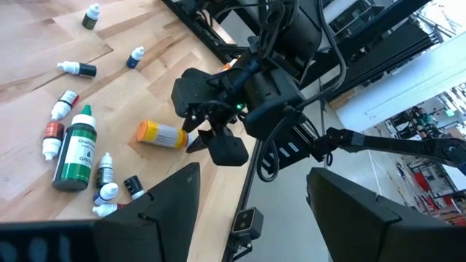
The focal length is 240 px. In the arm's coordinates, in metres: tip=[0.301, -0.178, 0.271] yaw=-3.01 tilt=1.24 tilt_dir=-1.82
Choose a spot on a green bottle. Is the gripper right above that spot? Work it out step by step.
Green bottle: pixel (71, 175)
Spot straight below the gripper: below the image
Error right in the image ≈ -0.033 m
Error up in the image ≈ 0.079 m
Image right, in the arm's axes = (cos(yaw), sin(yaw)) = (cos(-3.01), sin(-3.01)) = (-0.991, -0.131)
Image up, in the arm's axes = (-sin(yaw), cos(yaw)) = (0.131, -0.991)
Move = error right · image right + error up · image up = -0.033 · (-0.991, -0.131) + 0.079 · (0.131, -0.991) = (0.043, -0.074) m
Goal = tip + move = (0.301, -0.178) + (0.043, -0.074) = (0.344, -0.252) m
Length of the move = √(0.043² + (-0.074)²) = 0.086 m
Lined up (within 0.02 m)? 0.086 ≥ 0.02, so no
